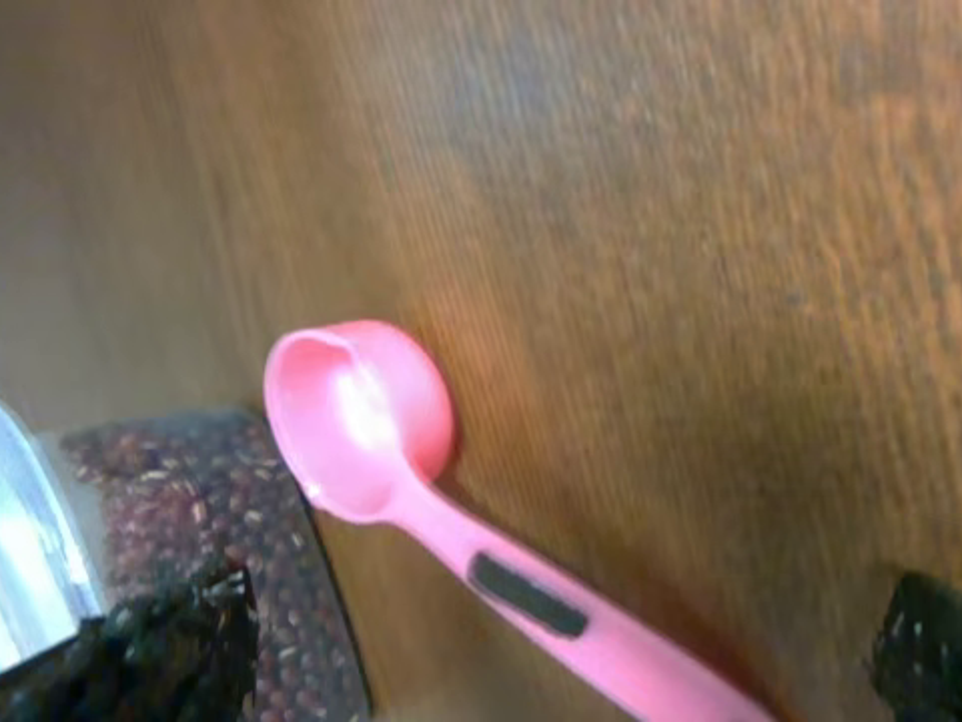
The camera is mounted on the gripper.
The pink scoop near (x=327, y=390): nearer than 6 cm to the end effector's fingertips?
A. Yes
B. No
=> B
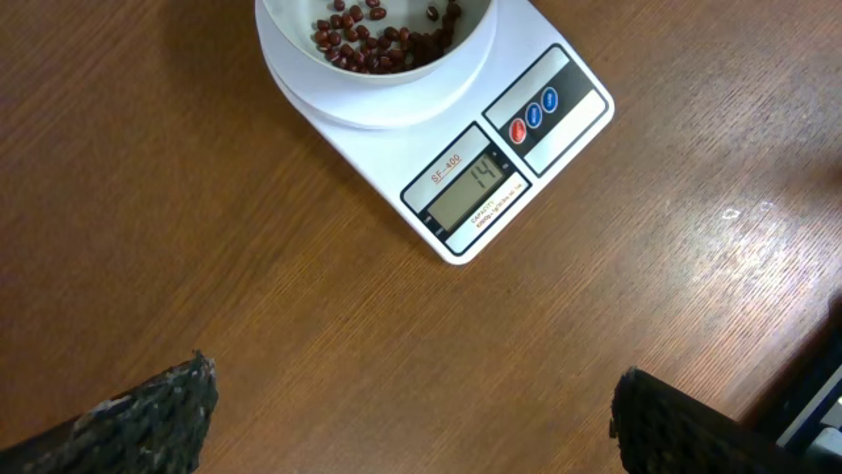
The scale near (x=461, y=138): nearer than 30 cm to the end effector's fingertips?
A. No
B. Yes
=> B
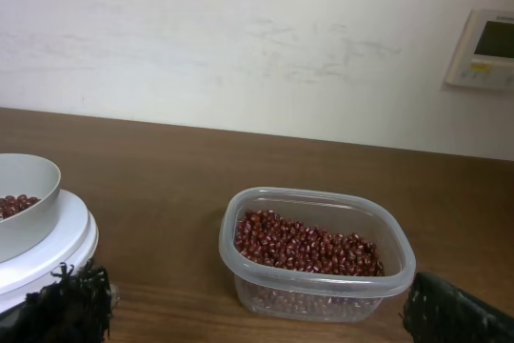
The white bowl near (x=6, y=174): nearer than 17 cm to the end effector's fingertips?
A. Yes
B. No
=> B
